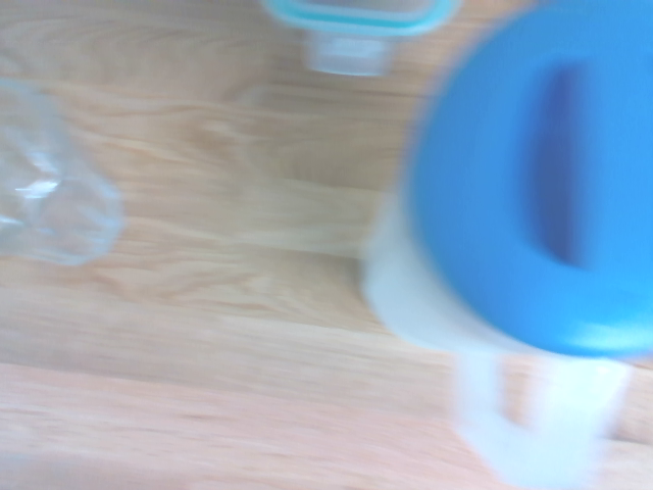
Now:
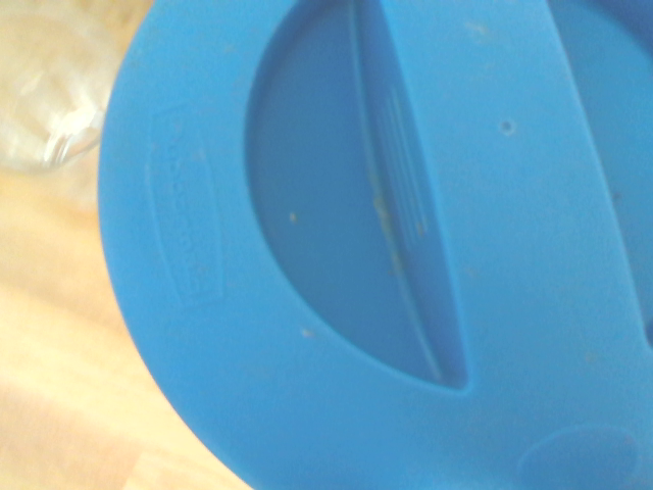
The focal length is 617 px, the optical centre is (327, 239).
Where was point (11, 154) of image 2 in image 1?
out of view
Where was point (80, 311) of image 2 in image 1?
[103, 380]
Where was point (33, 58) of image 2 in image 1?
out of view
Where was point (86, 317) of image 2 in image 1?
[110, 384]
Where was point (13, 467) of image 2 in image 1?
out of view
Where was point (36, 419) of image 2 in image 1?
out of view
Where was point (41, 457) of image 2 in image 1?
out of view
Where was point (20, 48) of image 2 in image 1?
out of view
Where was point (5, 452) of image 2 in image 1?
out of view
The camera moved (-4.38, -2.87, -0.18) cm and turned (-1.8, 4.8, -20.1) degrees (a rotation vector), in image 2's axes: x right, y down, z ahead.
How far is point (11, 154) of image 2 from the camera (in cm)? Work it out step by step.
Same point in image 1: out of view, so can't triangulate
Depth by eye ≈ 40.5 cm
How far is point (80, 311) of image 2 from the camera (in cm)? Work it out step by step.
Same point in image 1: (103, 380)
Lens distortion: small
Without the rotation = (103, 380) rotated by (1.8, -4.8, 20.1) degrees = (12, 268)
Parallax in x = 12 - 80 = -68 px
Pixels from centre = 12 - 327 = -315 px
Depth = (focal length · move right - pixels from centre · move ahead) / parallax = (617 · (-4.38) - (-315) · (-0.18)) / (-68) = (-2702.46 - 56.7) / (-68) = -2759.16 / (-68) = 40.6 cm
